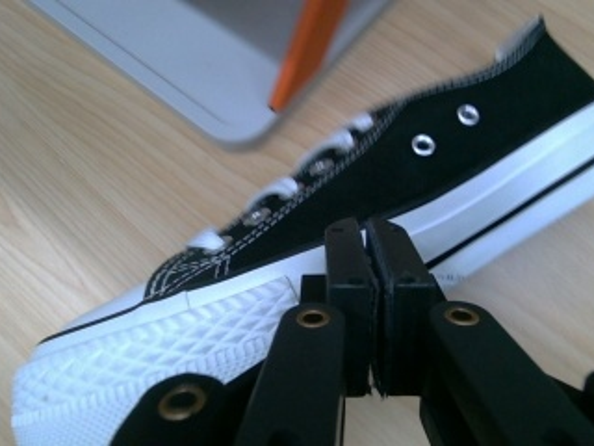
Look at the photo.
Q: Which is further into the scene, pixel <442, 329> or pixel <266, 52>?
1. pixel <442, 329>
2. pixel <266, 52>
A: 2
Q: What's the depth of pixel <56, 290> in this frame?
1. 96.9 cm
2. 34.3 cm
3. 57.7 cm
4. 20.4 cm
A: 4
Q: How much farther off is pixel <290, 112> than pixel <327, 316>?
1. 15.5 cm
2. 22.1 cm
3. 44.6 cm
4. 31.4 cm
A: 1
